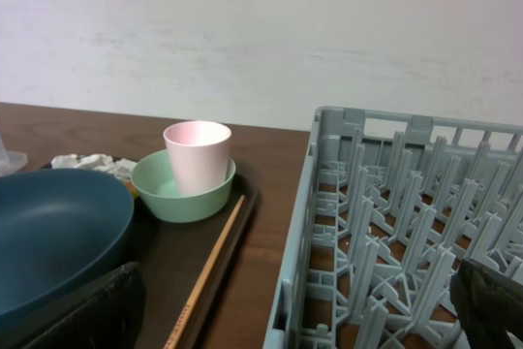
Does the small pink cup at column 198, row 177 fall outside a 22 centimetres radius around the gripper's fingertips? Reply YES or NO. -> YES.
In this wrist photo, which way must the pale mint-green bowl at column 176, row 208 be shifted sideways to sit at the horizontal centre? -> Right.
